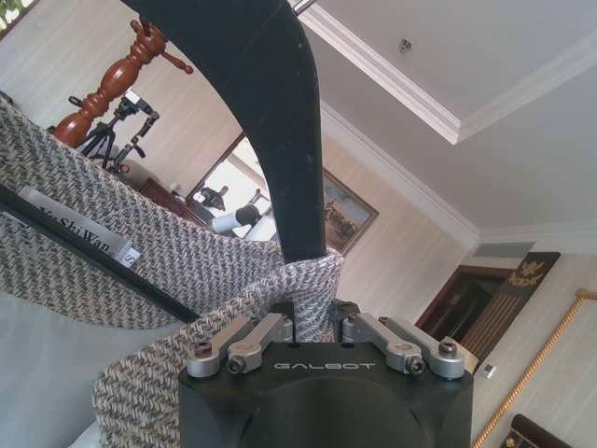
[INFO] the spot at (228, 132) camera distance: 140.9 inches
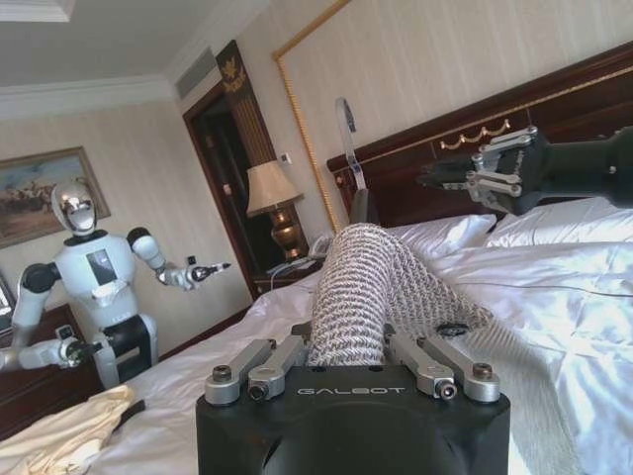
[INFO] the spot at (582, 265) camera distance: 39.9 inches
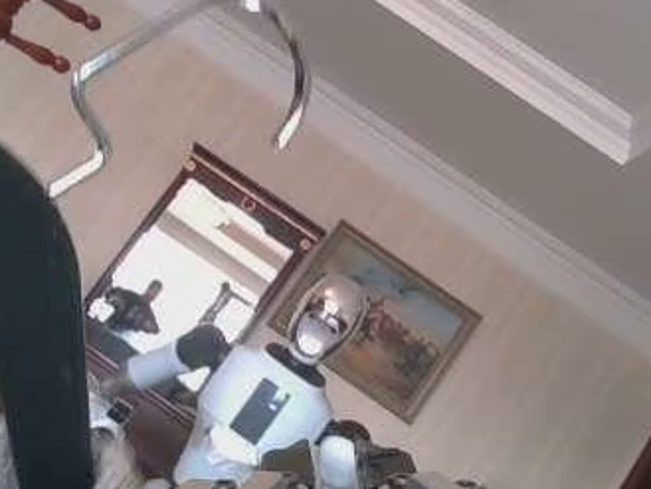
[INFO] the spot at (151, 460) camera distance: 123.0 inches
